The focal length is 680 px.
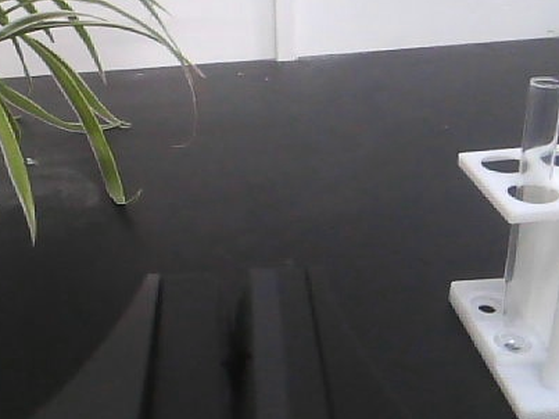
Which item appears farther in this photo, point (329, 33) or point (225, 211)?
point (329, 33)

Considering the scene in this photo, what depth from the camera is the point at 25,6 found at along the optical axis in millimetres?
509

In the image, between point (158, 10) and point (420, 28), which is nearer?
point (158, 10)

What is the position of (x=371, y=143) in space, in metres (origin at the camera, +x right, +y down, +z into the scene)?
(0.084, -0.061, 0.635)

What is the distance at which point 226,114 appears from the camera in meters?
0.707

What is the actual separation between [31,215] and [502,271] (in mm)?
291

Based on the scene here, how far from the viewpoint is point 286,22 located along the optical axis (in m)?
0.863

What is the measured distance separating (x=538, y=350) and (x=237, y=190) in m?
0.260

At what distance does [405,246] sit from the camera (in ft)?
1.571

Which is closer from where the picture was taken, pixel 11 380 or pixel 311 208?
pixel 11 380

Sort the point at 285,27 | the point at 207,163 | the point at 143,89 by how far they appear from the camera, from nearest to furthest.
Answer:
the point at 207,163
the point at 143,89
the point at 285,27

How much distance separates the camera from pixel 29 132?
0.673 metres

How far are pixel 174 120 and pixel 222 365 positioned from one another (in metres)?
0.621

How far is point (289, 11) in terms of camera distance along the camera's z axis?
0.858 meters

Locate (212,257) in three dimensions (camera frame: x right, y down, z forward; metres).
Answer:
(-0.045, 0.033, 0.469)

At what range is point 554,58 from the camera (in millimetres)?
849

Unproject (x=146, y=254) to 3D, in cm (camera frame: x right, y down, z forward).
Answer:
(-9.2, 3.1, 47.3)

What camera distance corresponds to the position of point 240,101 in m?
0.740

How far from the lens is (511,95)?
0.741 metres

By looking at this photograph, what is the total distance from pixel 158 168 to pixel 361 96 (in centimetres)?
26.2

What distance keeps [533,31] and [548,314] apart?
0.658m

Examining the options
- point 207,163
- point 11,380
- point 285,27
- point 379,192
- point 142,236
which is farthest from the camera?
point 285,27

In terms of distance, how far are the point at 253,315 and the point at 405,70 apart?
2.518ft
